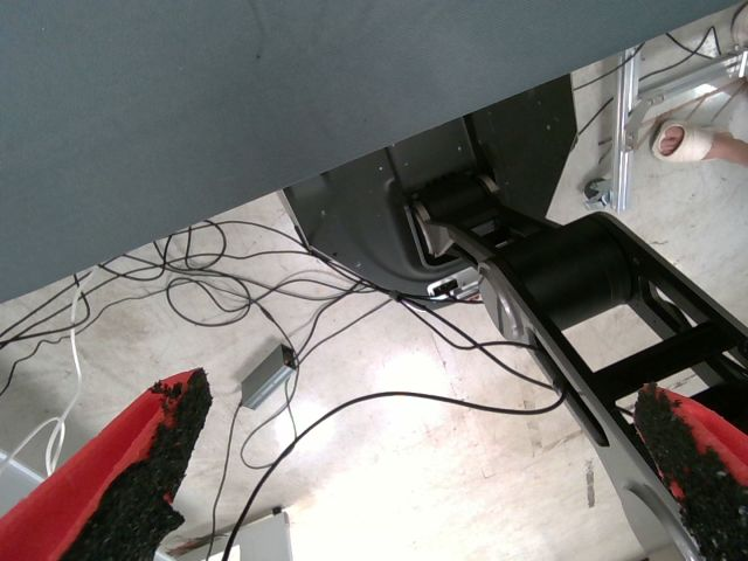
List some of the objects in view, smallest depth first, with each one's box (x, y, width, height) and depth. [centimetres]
- white sandal: [652, 120, 62, 42], 138.3 cm
- aluminum frame stand: [584, 49, 164, 165], 139.6 cm
- gray metal box: [242, 345, 53, 64], 148.9 cm

